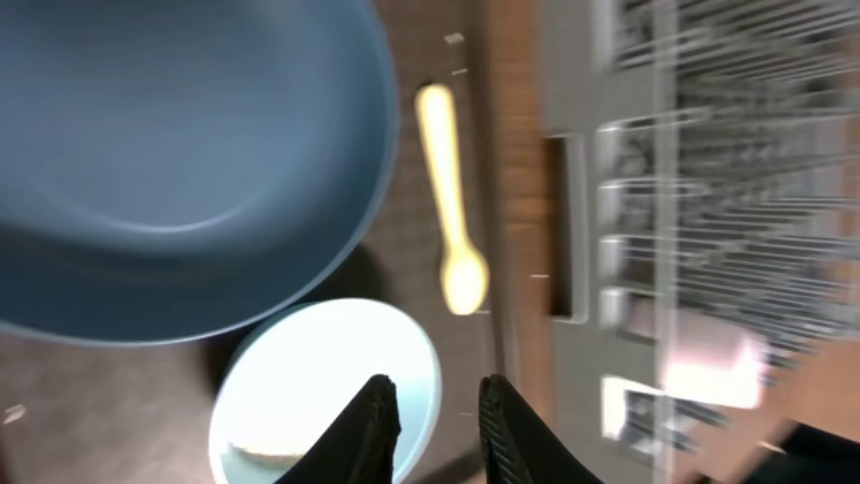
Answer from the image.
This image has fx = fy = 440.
fingertip distance (the light blue cup seen at (336, 342))	175 mm.
the spoon seen at (464, 274) horizontal offset from tool tip	22 mm right.
